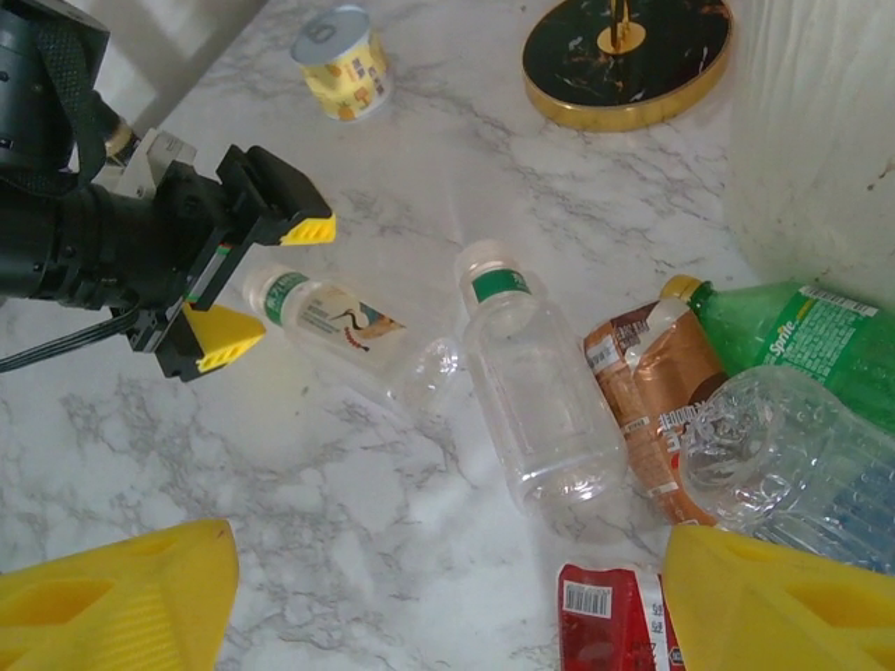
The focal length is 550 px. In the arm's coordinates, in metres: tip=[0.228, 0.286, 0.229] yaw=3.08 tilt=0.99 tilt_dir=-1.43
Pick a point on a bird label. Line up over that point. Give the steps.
Bird label: at (329, 313)
Going straight down, the gripper lands at: (564, 617)
Error right in the image ≈ -0.121 m
Error up in the image ≈ 0.163 m
Image right, in the arm's axes = (cos(yaw), sin(yaw)) = (cos(3.08), sin(3.08)) = (-0.998, 0.062)
Image up, in the arm's axes = (-sin(yaw), cos(yaw)) = (-0.062, -0.998)
Move = error right × image right + error up × image up = -0.121 × (-0.998, 0.062) + 0.163 × (-0.062, -0.998) = (0.111, -0.170) m
New position = tip + move = (0.228, 0.286) + (0.111, -0.170) = (0.339, 0.116) m
Length of the move = √(0.111² + (-0.170)²) = 0.203 m
Lined up before the move (within 0.02 m)? 0.203 ≥ 0.02, so no
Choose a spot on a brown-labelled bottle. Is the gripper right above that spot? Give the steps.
Brown-labelled bottle: at (649, 392)
Going straight down, the gripper lands at: (564, 617)
Error right in the image ≈ 0.048 m
Error up in the image ≈ 0.092 m
Image right, in the arm's axes = (cos(yaw), sin(yaw)) = (cos(3.08), sin(3.08)) = (-0.998, 0.062)
Image up, in the arm's axes = (-sin(yaw), cos(yaw)) = (-0.062, -0.998)
Move = error right × image right + error up × image up = 0.048 × (-0.998, 0.062) + 0.092 × (-0.062, -0.998) = (-0.054, -0.089) m
New position = tip + move = (0.228, 0.286) + (-0.054, -0.089) = (0.174, 0.197) m
Length of the move = √((-0.054)² + (-0.089)²) = 0.104 m
Lined up (within 0.02 m)? 0.104 ≥ 0.02, so no
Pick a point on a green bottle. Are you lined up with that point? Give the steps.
Green bottle: at (783, 329)
Going straight down, the gripper lands at: (564, 617)
Error right in the image ≈ 0.111 m
Error up in the image ≈ 0.116 m
Image right, in the arm's axes = (cos(yaw), sin(yaw)) = (cos(3.08), sin(3.08)) = (-0.998, 0.062)
Image up, in the arm's axes = (-sin(yaw), cos(yaw)) = (-0.062, -0.998)
Move = error right × image right + error up × image up = 0.111 × (-0.998, 0.062) + 0.116 × (-0.062, -0.998) = (-0.118, -0.109) m
New position = tip + move = (0.228, 0.286) + (-0.118, -0.109) = (0.110, 0.177) m
Length of the move = √((-0.118)² + (-0.109)²) = 0.161 m
Lined up (within 0.02 m)? 0.161 ≥ 0.02, so no
